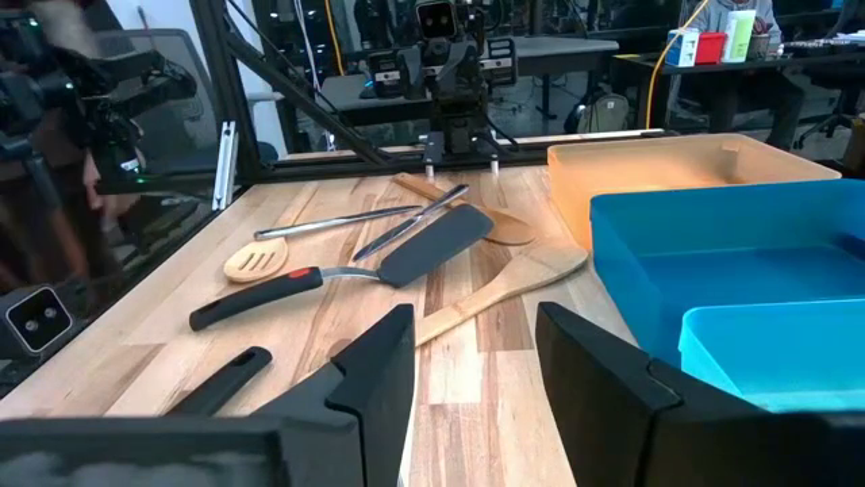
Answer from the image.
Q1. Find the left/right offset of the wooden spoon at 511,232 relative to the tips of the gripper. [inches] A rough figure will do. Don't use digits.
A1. Right by three inches

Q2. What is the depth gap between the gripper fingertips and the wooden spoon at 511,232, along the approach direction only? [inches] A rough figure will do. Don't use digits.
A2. Fifteen inches

